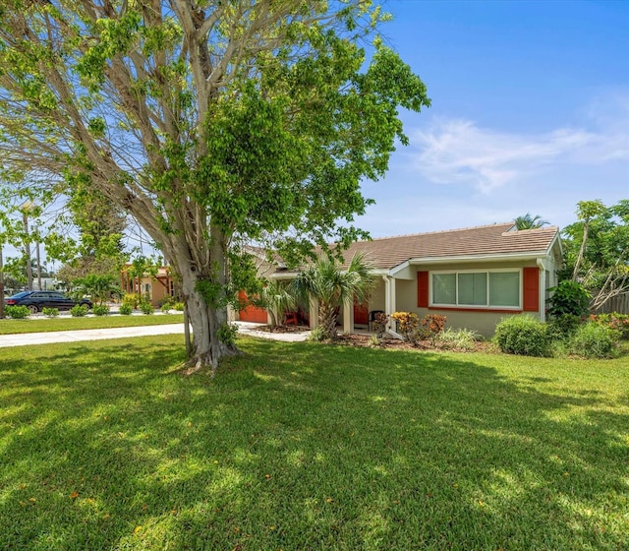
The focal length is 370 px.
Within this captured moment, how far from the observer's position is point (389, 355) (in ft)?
31.7

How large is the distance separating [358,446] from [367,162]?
233 inches

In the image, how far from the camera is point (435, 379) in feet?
23.8

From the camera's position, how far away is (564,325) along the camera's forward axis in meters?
10.6

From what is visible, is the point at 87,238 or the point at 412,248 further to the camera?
the point at 412,248

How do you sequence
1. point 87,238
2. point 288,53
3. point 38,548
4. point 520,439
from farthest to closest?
1. point 87,238
2. point 288,53
3. point 520,439
4. point 38,548

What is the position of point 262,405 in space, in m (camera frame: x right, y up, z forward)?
(-0.81, -2.04, 5.73)

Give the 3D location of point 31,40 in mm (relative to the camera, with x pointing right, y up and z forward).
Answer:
(-5037, 4178, 6523)

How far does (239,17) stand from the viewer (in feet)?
22.0

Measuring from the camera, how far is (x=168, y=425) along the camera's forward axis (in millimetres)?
4941

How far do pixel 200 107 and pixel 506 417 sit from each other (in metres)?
7.36

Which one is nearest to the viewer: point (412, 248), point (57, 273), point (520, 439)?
point (520, 439)

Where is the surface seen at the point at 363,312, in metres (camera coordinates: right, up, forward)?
(2.14, -1.62, 16.09)

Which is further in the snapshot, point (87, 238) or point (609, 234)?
point (609, 234)

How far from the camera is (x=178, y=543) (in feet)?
8.87

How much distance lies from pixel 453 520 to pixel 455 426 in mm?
2047

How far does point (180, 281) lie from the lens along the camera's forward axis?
8266 millimetres

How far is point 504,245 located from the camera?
11.9 metres

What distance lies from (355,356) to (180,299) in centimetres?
460

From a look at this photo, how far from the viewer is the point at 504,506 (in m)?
3.10

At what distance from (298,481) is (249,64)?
307 inches

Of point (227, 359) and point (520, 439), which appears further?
point (227, 359)

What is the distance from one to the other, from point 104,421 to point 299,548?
372cm
